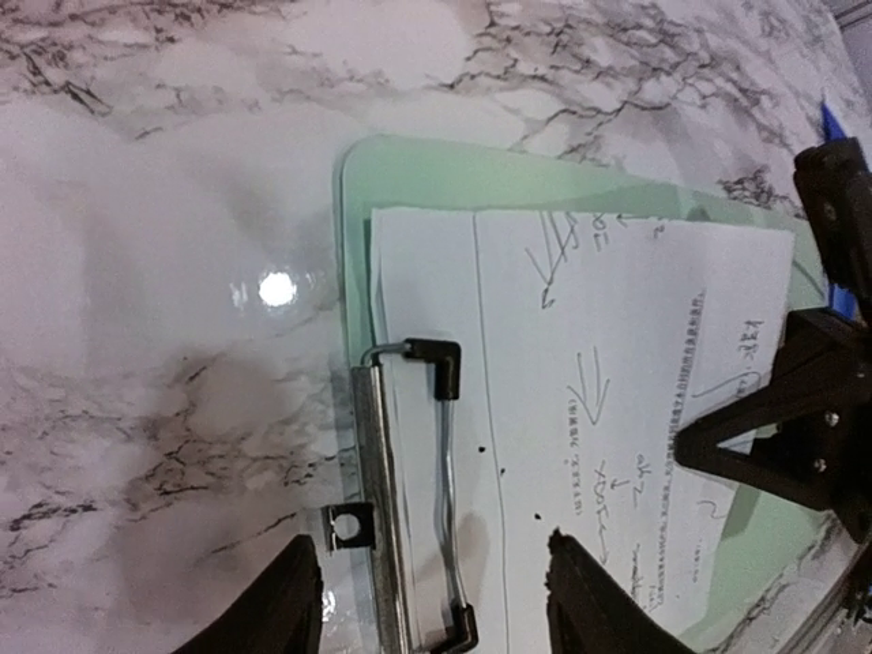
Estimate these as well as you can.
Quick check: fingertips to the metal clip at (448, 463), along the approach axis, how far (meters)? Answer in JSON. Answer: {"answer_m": 0.035}
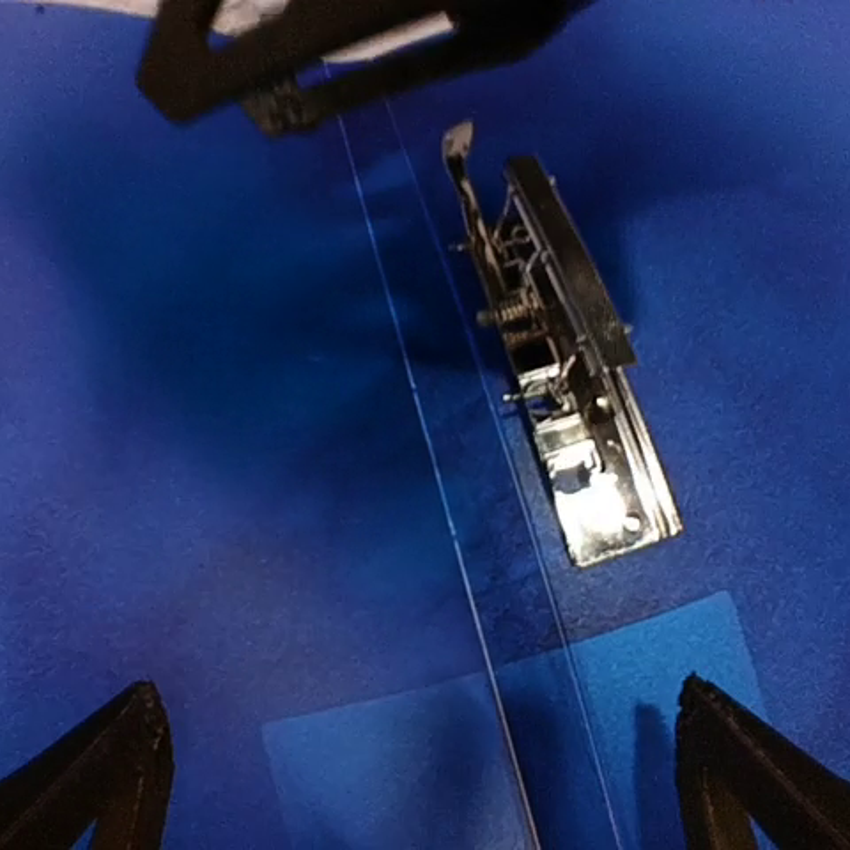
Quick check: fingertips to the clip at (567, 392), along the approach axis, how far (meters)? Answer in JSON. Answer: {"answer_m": 0.079}
